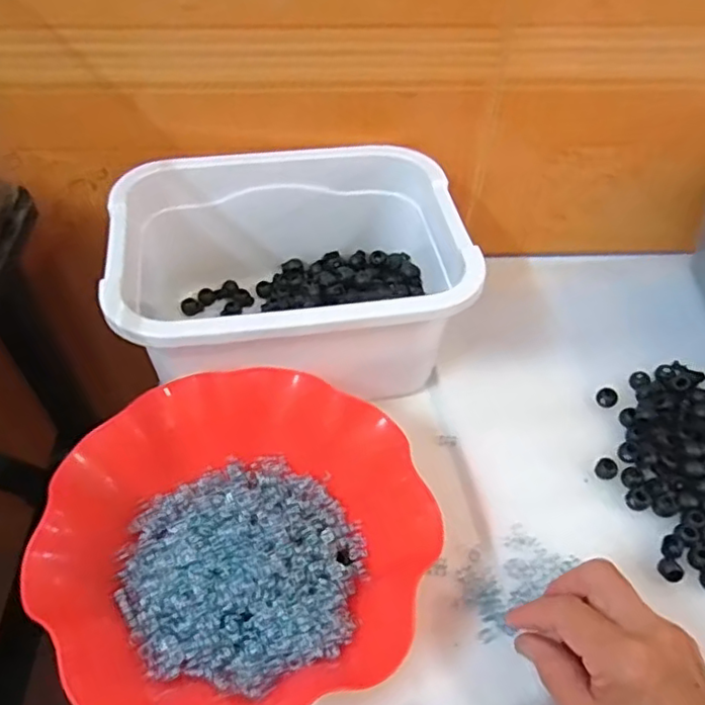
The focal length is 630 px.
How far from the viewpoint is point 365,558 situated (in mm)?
401

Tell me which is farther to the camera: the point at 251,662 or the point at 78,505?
the point at 78,505

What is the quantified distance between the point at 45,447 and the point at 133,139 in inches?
11.48

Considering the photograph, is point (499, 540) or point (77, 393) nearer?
point (499, 540)

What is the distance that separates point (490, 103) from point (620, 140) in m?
0.127

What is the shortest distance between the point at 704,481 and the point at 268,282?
385 millimetres

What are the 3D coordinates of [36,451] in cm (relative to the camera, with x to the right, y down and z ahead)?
(-29.2, 9.2, 58.3)

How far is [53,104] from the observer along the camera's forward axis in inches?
19.26

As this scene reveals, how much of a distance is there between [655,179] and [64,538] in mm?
562

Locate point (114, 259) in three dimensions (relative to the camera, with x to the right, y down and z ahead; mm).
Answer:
(-158, -61, 426)

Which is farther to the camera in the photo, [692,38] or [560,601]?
[692,38]

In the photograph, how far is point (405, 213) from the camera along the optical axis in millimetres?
542

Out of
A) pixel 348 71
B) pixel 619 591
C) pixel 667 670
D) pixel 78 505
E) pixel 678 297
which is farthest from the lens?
pixel 678 297

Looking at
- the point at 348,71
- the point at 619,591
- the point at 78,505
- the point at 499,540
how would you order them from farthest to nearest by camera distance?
the point at 348,71
the point at 499,540
the point at 78,505
the point at 619,591

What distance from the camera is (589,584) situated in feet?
1.137

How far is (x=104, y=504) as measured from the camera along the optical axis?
396 mm

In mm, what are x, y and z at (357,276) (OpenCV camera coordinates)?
(4, -62, 532)

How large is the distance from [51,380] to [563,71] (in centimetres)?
51.9

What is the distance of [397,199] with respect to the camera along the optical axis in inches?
21.16

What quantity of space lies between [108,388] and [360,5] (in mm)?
428

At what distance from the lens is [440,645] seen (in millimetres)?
378

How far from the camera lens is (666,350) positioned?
1.774 feet

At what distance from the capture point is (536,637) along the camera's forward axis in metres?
0.357
